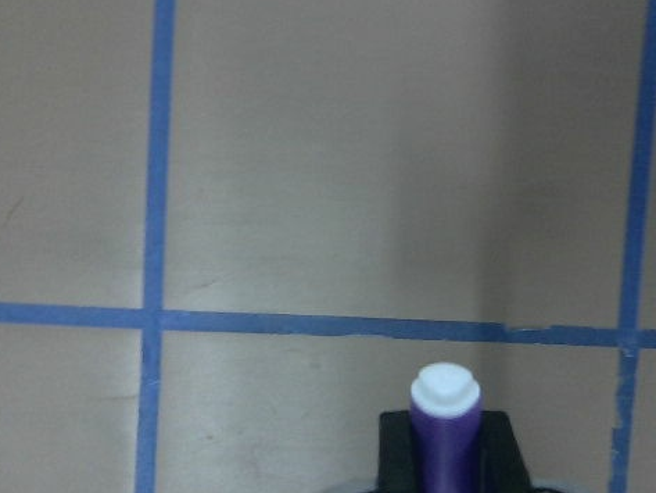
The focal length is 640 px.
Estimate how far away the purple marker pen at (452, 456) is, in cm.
13.0
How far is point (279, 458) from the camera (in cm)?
32.5
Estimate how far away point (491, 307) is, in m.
0.324
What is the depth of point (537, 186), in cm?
32.2
